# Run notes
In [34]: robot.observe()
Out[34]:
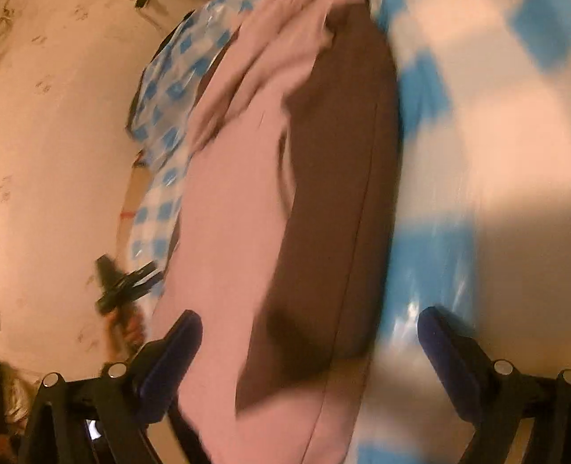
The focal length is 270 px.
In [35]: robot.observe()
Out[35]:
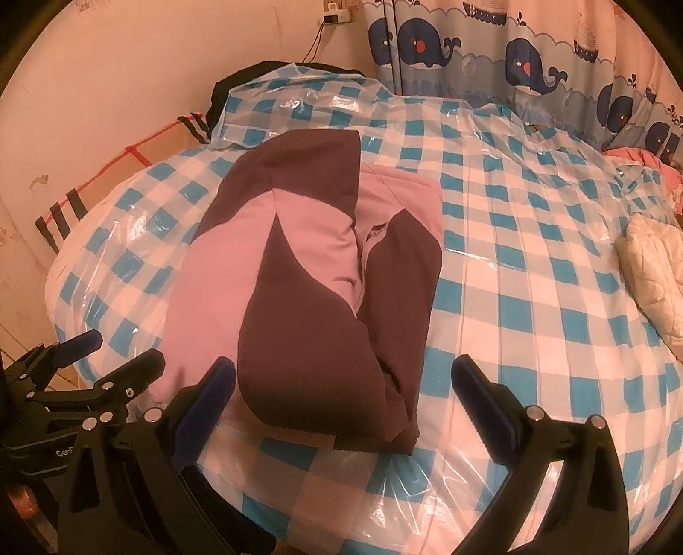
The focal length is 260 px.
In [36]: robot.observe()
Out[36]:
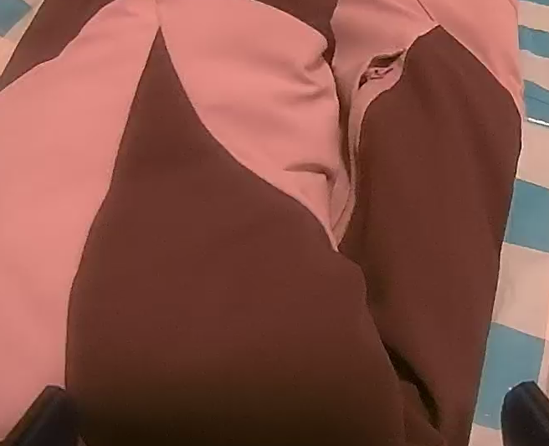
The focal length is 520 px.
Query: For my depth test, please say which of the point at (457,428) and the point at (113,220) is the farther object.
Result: the point at (113,220)
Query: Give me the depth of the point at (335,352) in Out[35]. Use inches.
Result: 5.7 inches
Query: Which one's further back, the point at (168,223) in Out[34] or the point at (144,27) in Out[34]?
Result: the point at (144,27) in Out[34]
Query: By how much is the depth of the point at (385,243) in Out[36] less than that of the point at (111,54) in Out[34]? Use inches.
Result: 30.8 inches
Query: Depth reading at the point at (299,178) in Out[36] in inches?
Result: 6.9 inches
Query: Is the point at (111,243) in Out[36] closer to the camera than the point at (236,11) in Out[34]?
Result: yes
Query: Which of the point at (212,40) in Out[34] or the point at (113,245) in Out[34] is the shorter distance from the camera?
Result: the point at (212,40) in Out[34]
